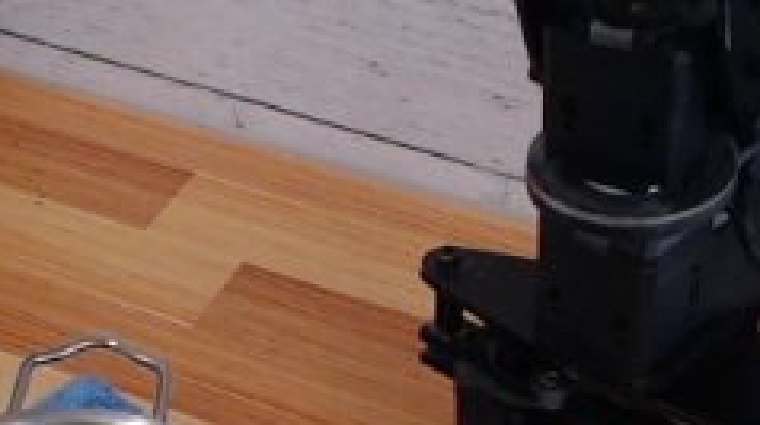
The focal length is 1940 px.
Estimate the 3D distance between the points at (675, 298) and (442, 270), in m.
0.06
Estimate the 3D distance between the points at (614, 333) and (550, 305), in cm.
1.6
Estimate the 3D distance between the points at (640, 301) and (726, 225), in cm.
2.5
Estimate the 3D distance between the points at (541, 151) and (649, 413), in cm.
6.8
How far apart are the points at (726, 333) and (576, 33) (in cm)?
8.3
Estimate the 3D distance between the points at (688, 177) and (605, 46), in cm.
3.1
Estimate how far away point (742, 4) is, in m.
0.33
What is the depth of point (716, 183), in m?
0.37
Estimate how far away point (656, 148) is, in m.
0.36
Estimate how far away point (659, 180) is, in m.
0.36
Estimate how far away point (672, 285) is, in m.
0.38
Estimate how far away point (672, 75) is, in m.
0.34
